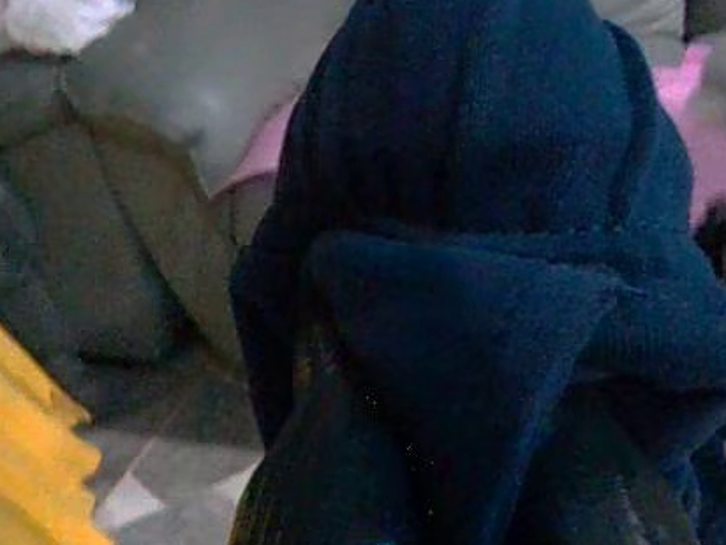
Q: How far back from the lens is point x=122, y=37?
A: 885 mm.
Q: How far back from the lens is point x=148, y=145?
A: 862 mm.
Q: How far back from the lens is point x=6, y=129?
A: 919 mm.
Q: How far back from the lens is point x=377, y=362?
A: 66 mm.
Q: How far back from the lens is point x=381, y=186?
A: 85 mm.
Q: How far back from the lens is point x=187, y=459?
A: 1037 mm.
